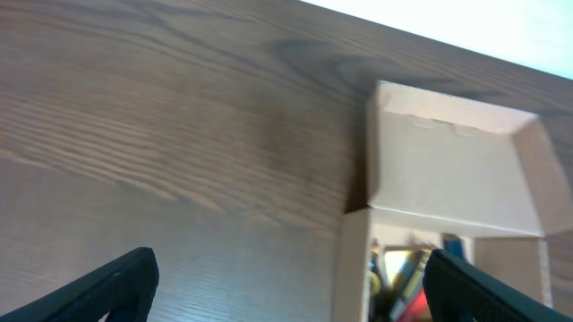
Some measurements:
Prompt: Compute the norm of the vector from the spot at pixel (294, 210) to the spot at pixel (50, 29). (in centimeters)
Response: 42.2 centimeters

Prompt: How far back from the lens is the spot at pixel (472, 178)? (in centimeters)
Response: 32.6 centimeters

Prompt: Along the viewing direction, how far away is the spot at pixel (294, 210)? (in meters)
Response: 0.379 meters

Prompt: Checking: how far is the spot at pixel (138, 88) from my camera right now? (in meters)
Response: 0.397 meters

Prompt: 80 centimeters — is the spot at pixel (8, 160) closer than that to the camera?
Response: yes

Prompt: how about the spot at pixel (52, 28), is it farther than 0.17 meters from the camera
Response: yes

